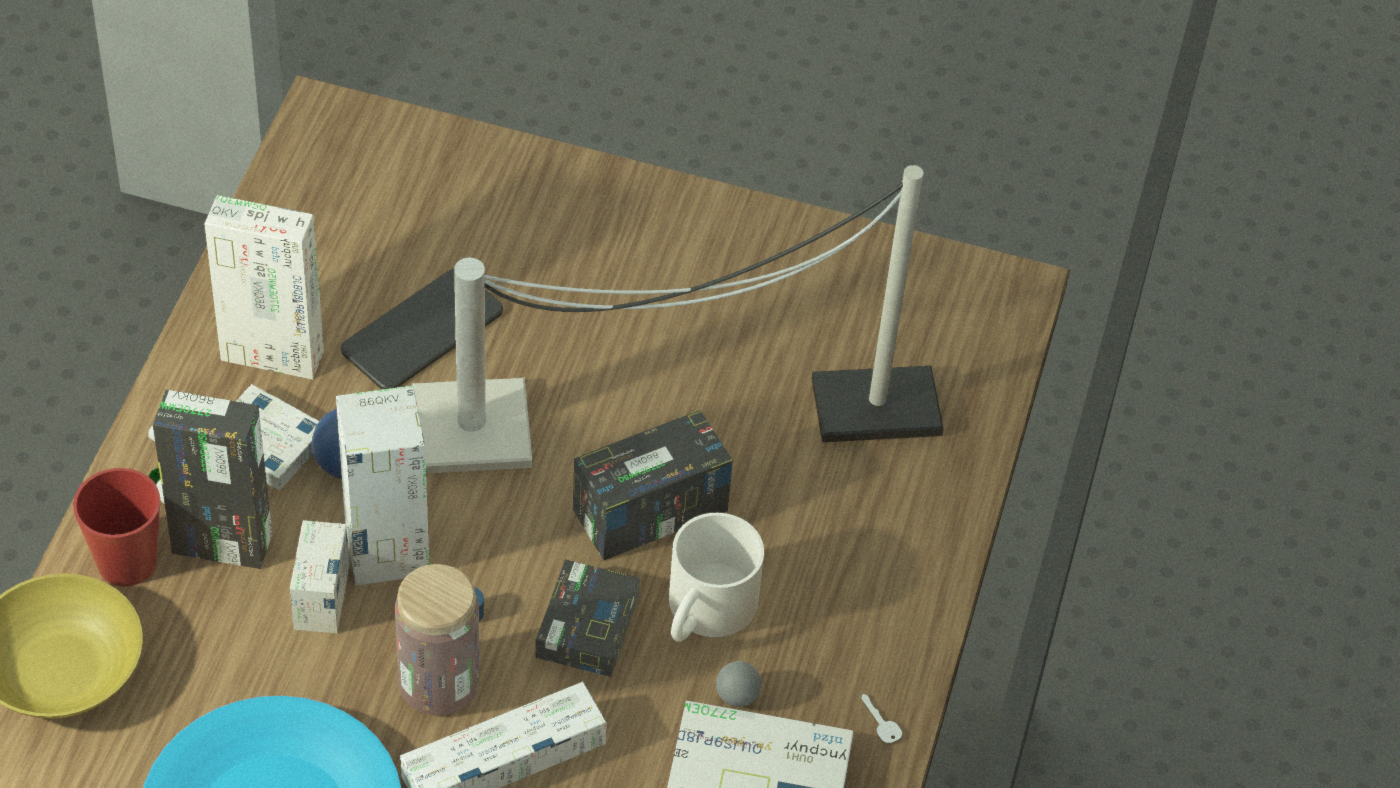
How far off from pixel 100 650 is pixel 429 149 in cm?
66.6

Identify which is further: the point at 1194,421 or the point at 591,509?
the point at 1194,421

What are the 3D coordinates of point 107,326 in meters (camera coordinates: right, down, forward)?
(-0.767, -0.087, 3.886)

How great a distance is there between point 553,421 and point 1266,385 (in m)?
1.40

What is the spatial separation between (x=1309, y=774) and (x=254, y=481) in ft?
4.93

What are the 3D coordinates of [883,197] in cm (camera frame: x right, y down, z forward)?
(16.0, -17.1, 261.9)

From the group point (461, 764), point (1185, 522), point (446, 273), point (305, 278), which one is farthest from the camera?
point (1185, 522)

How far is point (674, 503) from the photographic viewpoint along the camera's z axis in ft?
8.93

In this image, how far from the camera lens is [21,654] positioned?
2.64 m

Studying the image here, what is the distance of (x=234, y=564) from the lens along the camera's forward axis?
8.897 ft

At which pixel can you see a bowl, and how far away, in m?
(65, 645), 2.646 m

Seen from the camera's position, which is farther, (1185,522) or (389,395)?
(1185,522)

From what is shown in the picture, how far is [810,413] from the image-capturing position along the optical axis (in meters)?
2.85

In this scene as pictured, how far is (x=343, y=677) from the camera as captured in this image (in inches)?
104.13

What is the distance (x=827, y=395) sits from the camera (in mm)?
2849

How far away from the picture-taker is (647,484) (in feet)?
8.83

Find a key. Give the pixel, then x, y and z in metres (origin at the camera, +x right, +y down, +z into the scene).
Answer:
(883, 727), at (0.161, 0.293, 2.637)

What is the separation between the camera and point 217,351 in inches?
112.72

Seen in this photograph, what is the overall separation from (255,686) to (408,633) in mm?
185
